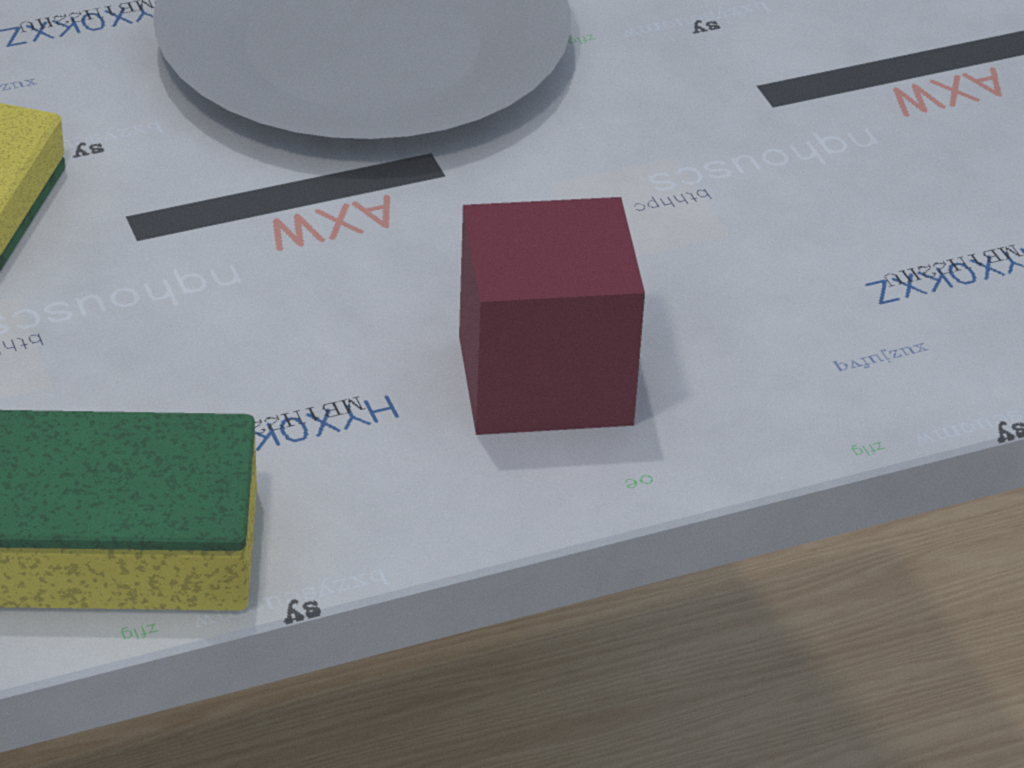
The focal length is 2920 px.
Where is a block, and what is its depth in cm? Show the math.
Location: (550, 315)
Edge pixels: (546, 200), (557, 429)
Size in pixels = √((557 - 546)² + (429 - 200)²) = 229 px
True size ≈ 8.5 cm
Depth = focal length · true size / size in pixels = 2920 · 8.5 / 229 = 108.4 cm
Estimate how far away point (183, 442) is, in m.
1.022
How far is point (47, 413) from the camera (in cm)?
103.1
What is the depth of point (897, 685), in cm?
200.6
